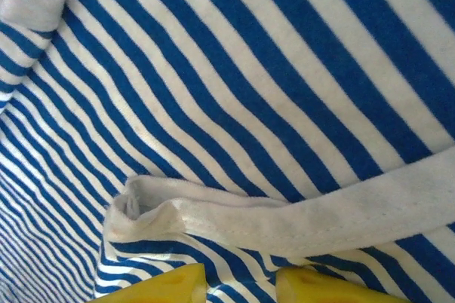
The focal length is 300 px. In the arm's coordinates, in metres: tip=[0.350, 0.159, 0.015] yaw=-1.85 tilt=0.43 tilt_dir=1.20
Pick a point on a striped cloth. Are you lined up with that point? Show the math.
Striped cloth: pixel (287, 93)
Going straight down, the gripper lands at: (244, 276)
Gap right in the image ≈ 0.011 m
Gap up in the image ≈ 0.057 m
Image right, in the arm's axes = (cos(yaw), sin(yaw)) = (cos(-1.85), sin(-1.85)) = (-0.276, -0.961)
Image up, in the arm's axes = (-sin(yaw), cos(yaw)) = (0.961, -0.276)
Move = gap right * image right + gap up * image up = 0.011 * (-0.276, -0.961) + 0.057 * (0.961, -0.276) = (0.052, -0.026) m
Goal = tip + move = (0.350, 0.159) + (0.052, -0.026) = (0.402, 0.133) m
Length of the move = sqrt(0.052^2 + (-0.026)^2) = 0.058 m
Lined up (within 0.02 m)? 0.058 >= 0.02, so no
